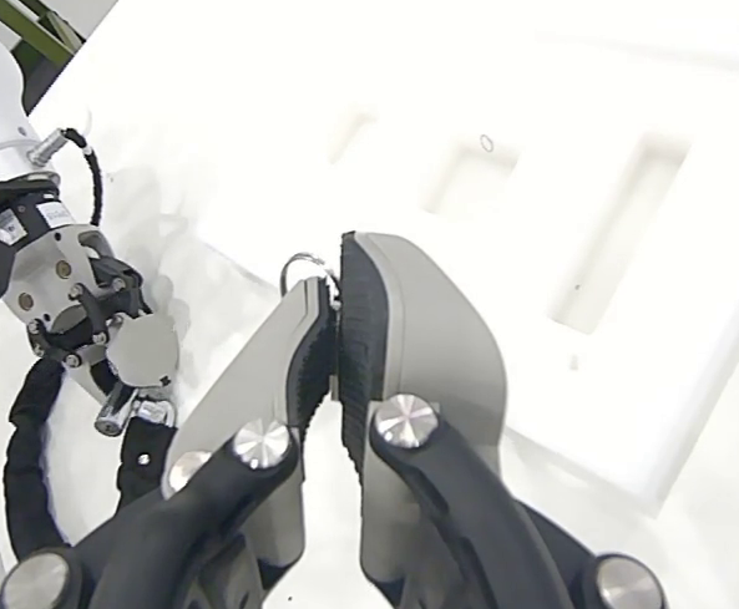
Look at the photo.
distance from the point at (643, 310) to the point at (430, 287) (inches) = 6.7
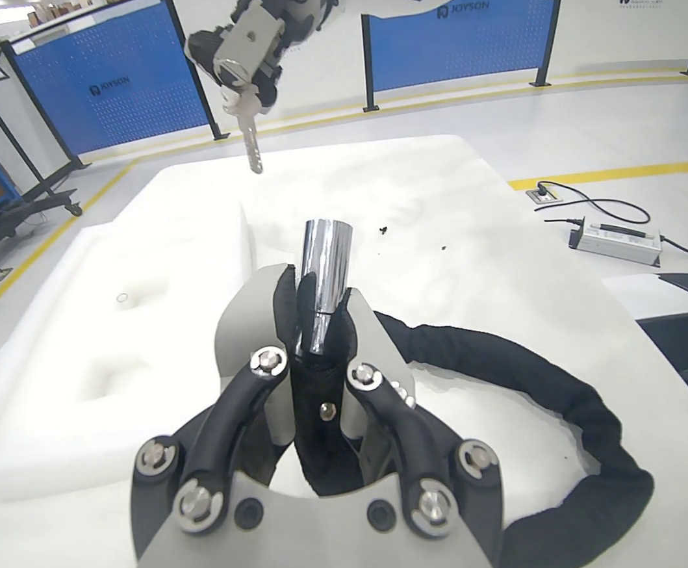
distance from the point at (476, 275) to the point at (636, 214) (inches) = 62.0
